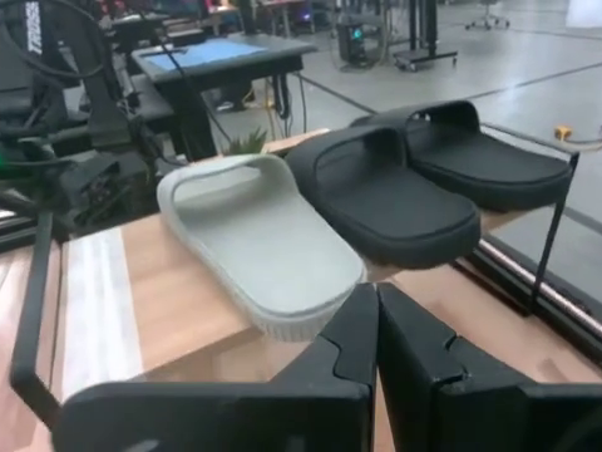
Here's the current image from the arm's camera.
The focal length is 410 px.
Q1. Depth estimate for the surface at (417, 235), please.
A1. That's 26.7 centimetres.

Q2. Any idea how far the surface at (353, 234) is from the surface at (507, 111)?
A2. I get 336.0 centimetres.

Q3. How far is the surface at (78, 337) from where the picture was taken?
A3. I'd estimate 27.3 centimetres.

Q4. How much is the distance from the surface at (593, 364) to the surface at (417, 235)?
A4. Just about 24.0 centimetres.

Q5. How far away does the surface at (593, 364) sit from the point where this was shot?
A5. Somewhere near 34.9 centimetres.

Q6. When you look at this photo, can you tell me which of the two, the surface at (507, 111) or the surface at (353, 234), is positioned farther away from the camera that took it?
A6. Farther: the surface at (507, 111)

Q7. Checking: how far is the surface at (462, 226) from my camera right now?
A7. Close to 27.2 centimetres.

